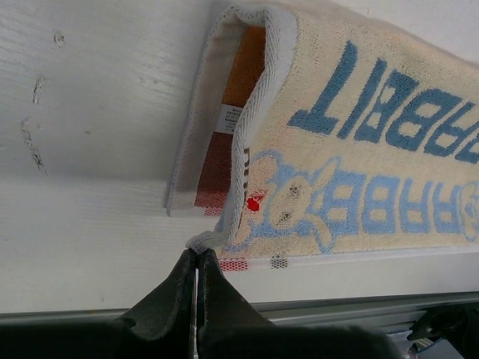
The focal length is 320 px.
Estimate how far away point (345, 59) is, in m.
0.146
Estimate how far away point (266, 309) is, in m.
0.307
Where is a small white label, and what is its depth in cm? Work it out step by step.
Pixel: (228, 116)
Edge pixels: (225, 133), (231, 106)
Apparent size = √((231 − 225)² + (133 − 106)²) = 28 px
True size ≈ 1.4 cm
Distance from the camera = focal length × true size ÷ apparent size = 320 × 1.4 ÷ 28 = 16.0 cm
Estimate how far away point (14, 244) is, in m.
0.172
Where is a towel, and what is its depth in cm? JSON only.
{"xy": [356, 147], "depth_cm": 19.2}
